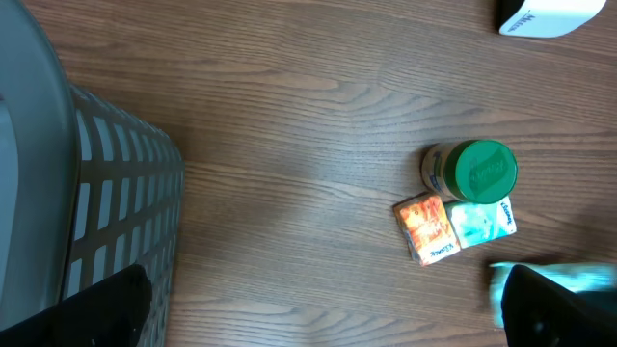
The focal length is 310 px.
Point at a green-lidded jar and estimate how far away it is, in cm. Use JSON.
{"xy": [469, 168], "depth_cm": 30.8}
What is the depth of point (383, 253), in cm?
39.5
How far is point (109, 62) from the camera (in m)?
0.363
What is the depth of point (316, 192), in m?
0.386
